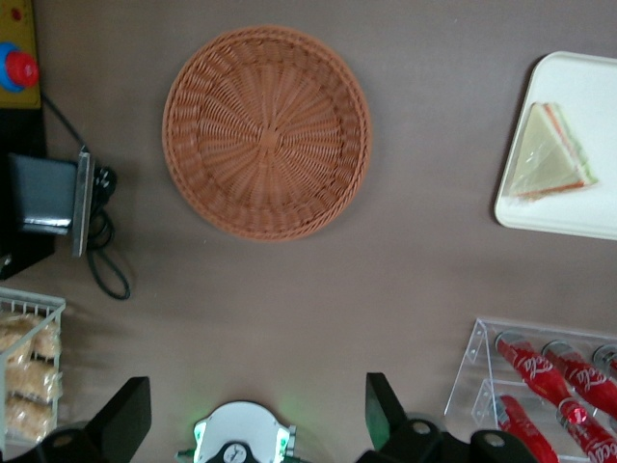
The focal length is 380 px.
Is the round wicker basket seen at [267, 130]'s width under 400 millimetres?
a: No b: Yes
b
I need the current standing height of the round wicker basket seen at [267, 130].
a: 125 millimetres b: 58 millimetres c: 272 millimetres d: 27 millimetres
b
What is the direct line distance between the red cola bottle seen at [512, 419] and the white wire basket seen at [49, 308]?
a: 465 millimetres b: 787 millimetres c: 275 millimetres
b
